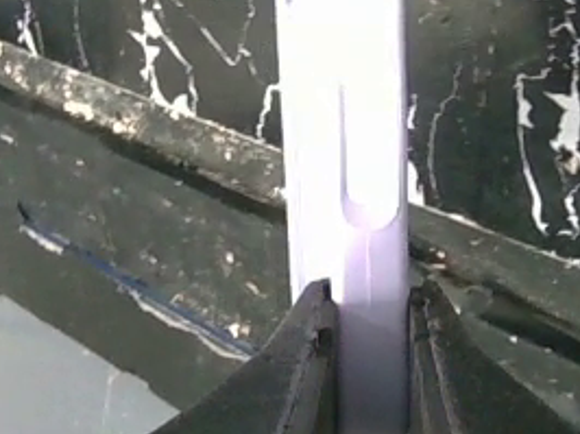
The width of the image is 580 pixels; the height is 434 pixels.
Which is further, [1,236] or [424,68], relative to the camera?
[1,236]

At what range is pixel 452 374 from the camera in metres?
0.099

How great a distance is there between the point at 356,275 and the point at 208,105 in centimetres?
18.3

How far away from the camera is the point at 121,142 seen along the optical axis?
0.367 metres

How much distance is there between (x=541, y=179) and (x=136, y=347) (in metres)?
0.239

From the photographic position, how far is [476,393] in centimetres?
9.3

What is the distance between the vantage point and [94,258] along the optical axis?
1.317ft

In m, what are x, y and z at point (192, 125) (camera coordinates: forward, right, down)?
(0.336, -0.037, -0.036)

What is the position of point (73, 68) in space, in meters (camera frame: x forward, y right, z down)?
(0.345, -0.084, -0.059)

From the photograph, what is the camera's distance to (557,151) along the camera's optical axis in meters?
0.211

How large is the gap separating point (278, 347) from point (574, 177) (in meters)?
0.126

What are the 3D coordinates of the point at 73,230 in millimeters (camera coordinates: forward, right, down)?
(406, -98, 6)

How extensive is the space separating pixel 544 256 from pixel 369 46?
0.425 ft

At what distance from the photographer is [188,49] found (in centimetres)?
29.5

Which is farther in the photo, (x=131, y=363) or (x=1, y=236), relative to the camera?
(x=1, y=236)

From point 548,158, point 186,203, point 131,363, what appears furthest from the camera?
point 131,363

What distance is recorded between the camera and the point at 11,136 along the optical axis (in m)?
0.415

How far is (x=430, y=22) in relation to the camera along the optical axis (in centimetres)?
22.3

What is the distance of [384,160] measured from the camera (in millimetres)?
123

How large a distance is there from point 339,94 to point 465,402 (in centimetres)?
5.0

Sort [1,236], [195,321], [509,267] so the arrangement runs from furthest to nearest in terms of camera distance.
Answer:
[1,236], [195,321], [509,267]
